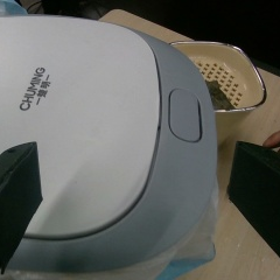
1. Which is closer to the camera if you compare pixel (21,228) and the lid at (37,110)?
Pixel (21,228).
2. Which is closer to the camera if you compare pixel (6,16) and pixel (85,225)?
Pixel (85,225).
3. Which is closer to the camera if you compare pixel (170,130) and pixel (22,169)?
Pixel (22,169).
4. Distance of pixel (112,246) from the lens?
~0.114m.
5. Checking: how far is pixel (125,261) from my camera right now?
~0.115m.
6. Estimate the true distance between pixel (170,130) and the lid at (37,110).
~0.081m.
